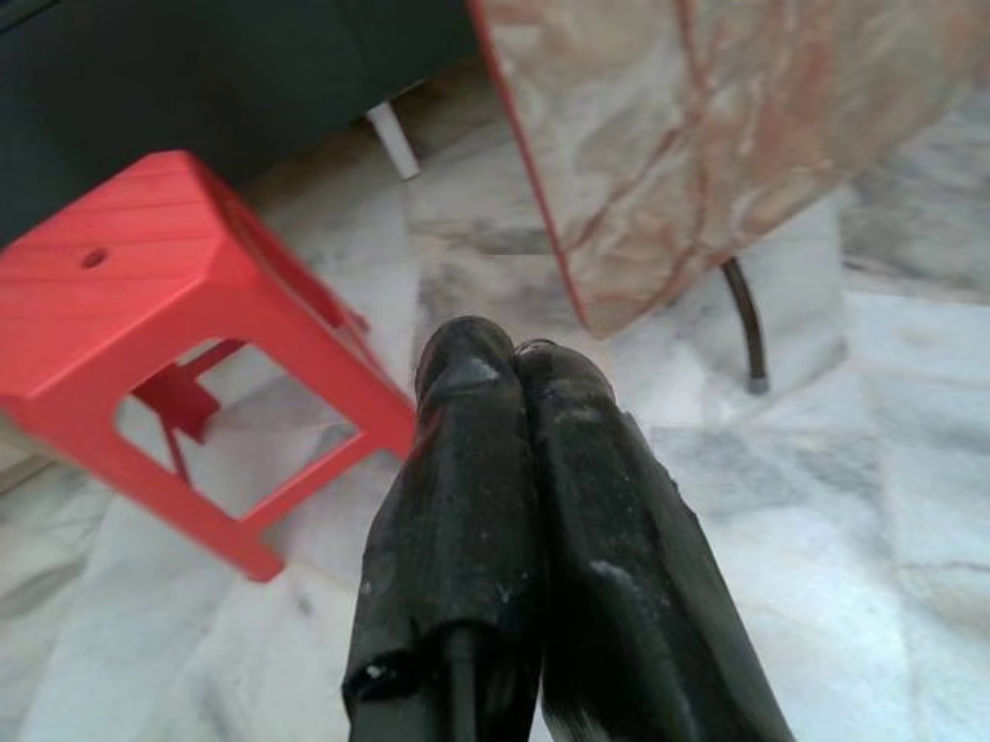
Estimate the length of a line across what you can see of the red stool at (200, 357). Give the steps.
True size ≈ 35.8 cm
Endpoints: (88, 470), (297, 261)
Size in the image = √((297 - 88)² + (470 - 261)²) = 296 px
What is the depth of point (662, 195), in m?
0.55
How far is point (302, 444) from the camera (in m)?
0.99
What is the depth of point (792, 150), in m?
0.59
